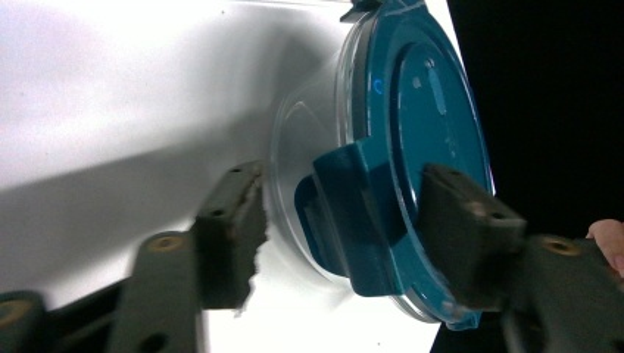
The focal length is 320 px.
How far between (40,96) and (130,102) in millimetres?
25

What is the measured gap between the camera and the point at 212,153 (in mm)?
134

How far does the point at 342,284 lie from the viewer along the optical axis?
0.184 meters

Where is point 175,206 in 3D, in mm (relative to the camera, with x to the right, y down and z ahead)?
(-50, 12, 119)

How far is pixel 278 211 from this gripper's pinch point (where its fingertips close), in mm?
51

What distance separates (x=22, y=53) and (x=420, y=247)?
130 mm

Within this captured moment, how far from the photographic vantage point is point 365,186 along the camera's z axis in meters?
0.082

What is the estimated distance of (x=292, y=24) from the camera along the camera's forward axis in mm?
188

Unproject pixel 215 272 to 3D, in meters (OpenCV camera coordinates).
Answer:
(-0.022, 0.022, 0.073)

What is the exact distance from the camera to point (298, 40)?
0.621ft

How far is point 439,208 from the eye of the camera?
0.085 m

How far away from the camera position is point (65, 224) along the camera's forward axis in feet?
0.307

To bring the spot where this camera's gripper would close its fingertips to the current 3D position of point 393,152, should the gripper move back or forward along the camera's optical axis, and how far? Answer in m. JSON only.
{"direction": "back", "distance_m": 0.020}

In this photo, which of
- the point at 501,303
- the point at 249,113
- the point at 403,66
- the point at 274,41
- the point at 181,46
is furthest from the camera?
the point at 274,41

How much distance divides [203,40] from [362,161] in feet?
0.335

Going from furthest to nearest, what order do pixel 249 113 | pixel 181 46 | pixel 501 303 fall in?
pixel 249 113, pixel 181 46, pixel 501 303

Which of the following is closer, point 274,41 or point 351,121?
point 351,121

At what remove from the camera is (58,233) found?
92 mm

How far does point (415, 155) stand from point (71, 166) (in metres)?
0.108

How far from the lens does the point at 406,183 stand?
0.308 ft

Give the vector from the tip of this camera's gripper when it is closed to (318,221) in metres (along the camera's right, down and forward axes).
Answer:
(-0.008, 0.007, -0.016)

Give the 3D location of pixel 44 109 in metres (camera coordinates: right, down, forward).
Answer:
(-0.079, -0.020, 0.094)

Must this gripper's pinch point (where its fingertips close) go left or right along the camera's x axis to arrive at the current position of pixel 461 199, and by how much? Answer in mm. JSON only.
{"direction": "right", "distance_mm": 26}

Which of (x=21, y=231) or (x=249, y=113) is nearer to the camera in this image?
(x=21, y=231)

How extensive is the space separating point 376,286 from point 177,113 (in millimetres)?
97

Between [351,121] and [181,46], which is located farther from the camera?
[181,46]

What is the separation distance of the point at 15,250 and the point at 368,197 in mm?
95
